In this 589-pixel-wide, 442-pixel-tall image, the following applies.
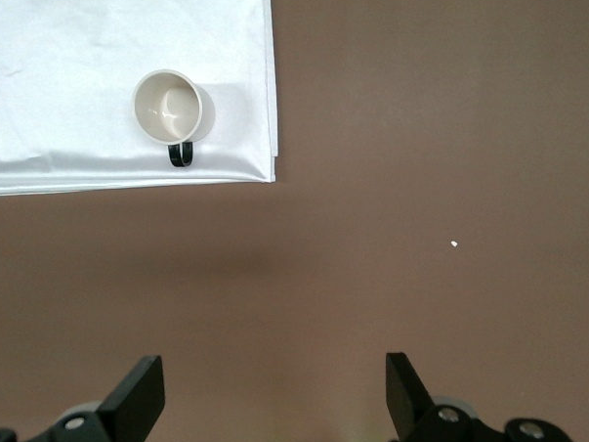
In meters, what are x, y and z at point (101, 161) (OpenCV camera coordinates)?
(-0.301, -0.092, 0.591)

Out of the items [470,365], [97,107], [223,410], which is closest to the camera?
[97,107]

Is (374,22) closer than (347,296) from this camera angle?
Yes

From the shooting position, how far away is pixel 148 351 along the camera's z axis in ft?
2.148

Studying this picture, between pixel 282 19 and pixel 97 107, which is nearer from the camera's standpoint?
pixel 282 19

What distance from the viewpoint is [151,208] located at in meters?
0.608

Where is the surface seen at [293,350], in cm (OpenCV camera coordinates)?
(-0.2, 21.9, 63.9)

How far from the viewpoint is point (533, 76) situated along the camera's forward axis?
1.771 ft

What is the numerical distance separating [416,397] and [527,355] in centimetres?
63.6

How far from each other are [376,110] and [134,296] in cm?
49.4

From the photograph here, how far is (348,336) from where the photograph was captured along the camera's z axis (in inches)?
24.76

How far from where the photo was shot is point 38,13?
560 mm

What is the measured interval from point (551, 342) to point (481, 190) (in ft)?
0.940

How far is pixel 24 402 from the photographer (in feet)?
2.254

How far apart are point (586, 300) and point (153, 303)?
2.326ft

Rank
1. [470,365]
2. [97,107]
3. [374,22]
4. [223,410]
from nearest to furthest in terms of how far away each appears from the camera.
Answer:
[374,22] < [97,107] < [470,365] < [223,410]

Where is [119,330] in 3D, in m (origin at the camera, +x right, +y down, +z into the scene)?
(-0.300, 0.187, 0.650)

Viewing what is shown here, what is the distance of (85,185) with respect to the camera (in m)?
0.600

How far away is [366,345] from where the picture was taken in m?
0.630

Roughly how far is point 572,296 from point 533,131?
27.5 centimetres

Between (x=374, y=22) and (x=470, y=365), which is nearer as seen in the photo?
(x=374, y=22)

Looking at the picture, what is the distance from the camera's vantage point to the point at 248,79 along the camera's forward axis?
0.558 m

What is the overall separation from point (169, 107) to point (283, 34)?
202mm
